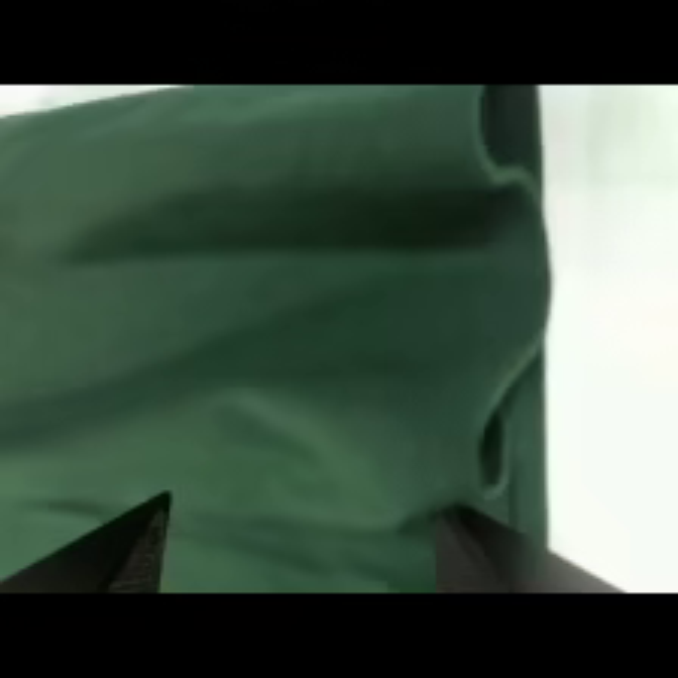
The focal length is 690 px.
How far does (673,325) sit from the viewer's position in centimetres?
15.9

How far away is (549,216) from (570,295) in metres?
0.020

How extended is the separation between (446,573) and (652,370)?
0.072 m

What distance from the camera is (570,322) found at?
0.170 m

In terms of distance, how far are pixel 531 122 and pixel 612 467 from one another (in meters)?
0.091

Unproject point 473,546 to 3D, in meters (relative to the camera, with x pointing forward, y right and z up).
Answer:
(0.162, 0.042, -0.040)

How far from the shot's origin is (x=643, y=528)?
18.7 centimetres

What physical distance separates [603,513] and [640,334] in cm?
5.5

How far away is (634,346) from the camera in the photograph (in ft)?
0.542

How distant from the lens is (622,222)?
15.3 centimetres

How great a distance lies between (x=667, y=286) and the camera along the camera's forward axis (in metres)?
0.155

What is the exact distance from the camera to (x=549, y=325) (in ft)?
0.570

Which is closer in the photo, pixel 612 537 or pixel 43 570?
pixel 43 570

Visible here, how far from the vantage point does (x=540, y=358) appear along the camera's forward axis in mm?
179

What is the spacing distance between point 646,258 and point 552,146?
0.032m

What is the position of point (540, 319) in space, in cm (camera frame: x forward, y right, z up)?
(17.5, 6.2, 1.4)

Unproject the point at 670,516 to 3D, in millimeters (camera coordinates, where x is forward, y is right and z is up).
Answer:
(181, 98, -36)

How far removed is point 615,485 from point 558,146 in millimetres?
90

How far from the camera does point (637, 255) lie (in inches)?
6.11
